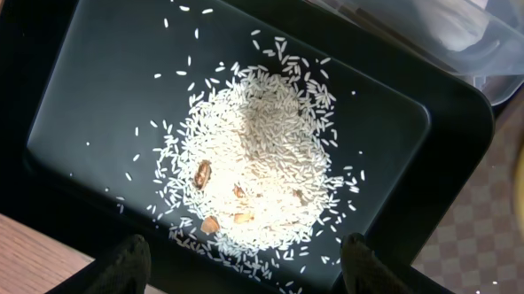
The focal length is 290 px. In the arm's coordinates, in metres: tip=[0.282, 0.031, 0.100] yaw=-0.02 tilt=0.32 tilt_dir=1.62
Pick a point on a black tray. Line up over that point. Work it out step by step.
Black tray: pixel (414, 119)
Spot straight below the gripper: (244, 176)
Error right in the image ≈ 0.114 m
Error up in the image ≈ 0.040 m
Image right, in the arm's axes = (cos(yaw), sin(yaw)) = (cos(-0.02), sin(-0.02)) = (1.000, -0.020)
Image up, in the arm's axes = (-sin(yaw), cos(yaw)) = (0.020, 1.000)
Move = error right × image right + error up × image up = 0.114 × (1.000, -0.020) + 0.040 × (0.020, 1.000) = (0.115, 0.038) m
Target = tip + move = (0.282, 0.031) + (0.115, 0.038) = (0.397, 0.069) m
Distance to move = √(0.115² + 0.038²) = 0.121 m
Already lined up (within 0.02 m)? 0.121 ≥ 0.02, so no
